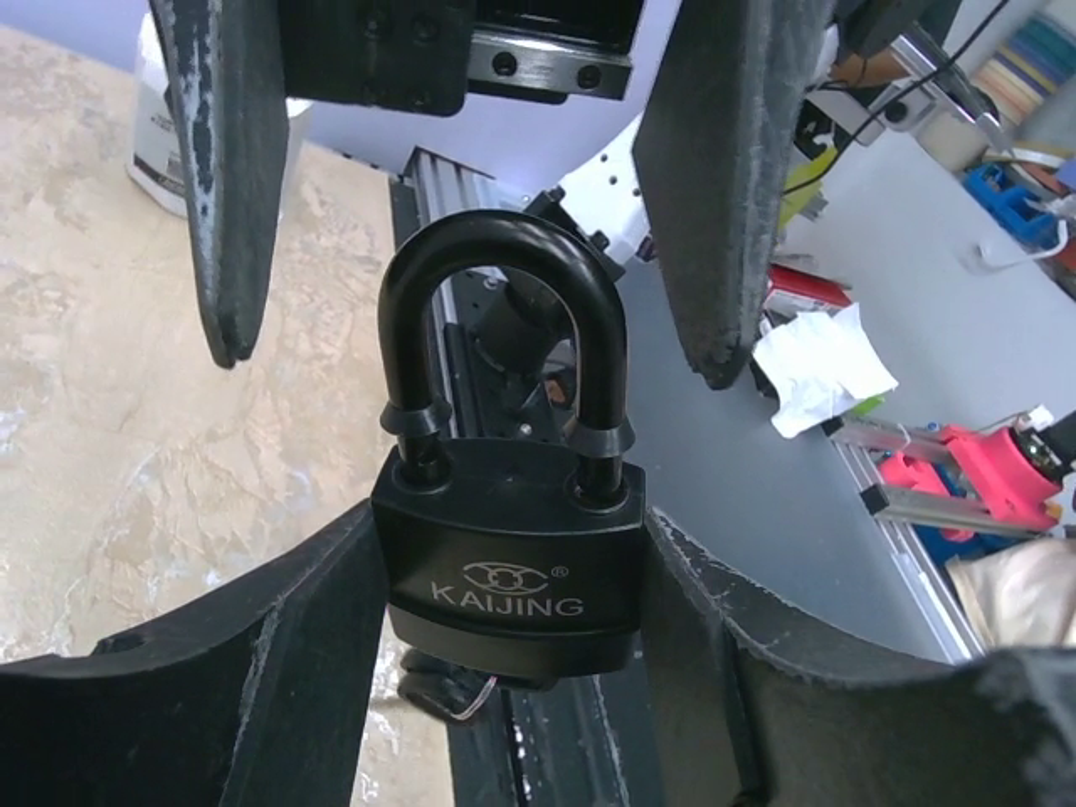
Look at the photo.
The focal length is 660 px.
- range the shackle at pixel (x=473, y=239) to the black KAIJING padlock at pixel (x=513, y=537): 5.3 cm
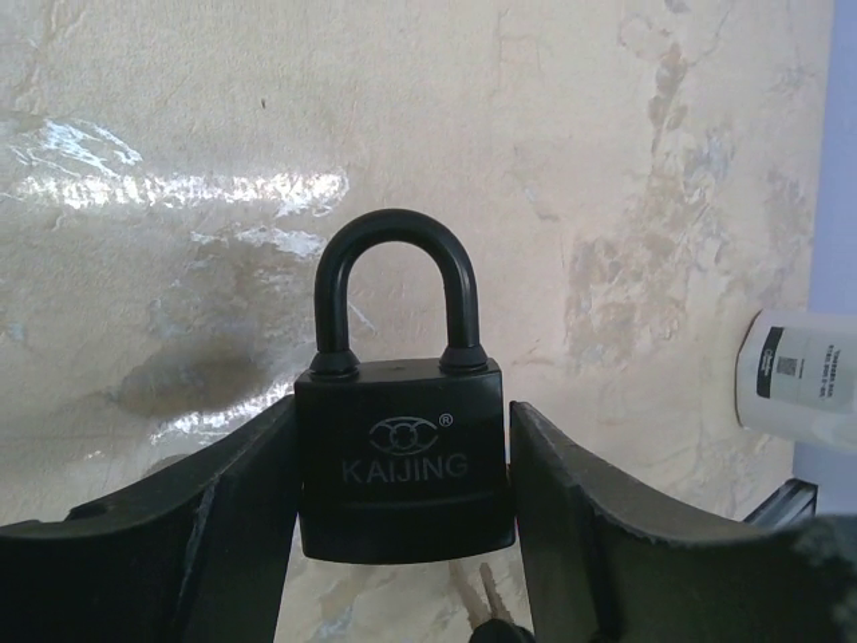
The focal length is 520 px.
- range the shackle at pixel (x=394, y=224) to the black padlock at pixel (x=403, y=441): 5.3 cm
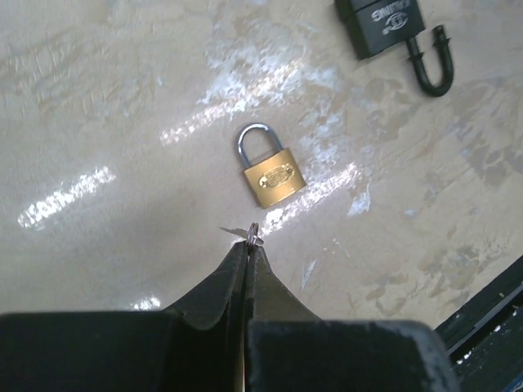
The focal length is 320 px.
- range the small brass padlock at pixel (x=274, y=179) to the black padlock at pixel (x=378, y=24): 13.0 cm
